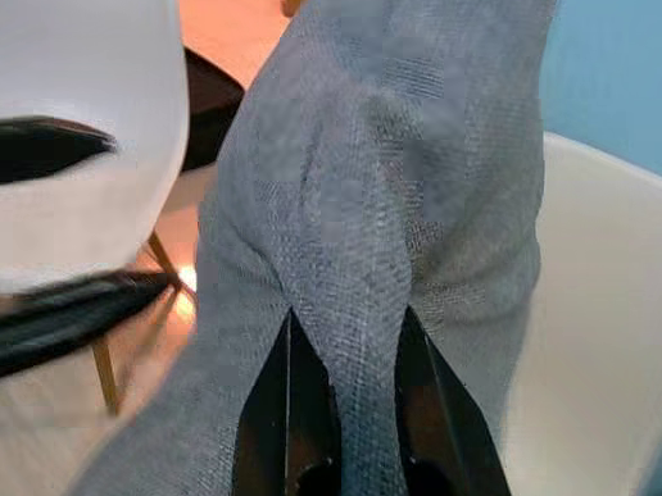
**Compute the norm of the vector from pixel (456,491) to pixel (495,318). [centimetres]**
8.4 centimetres

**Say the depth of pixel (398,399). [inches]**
2.9 inches

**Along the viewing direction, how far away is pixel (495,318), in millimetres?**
142 millimetres

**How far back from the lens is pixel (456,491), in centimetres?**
6.3 centimetres

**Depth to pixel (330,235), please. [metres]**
0.084 metres

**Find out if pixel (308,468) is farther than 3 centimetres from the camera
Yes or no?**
Yes

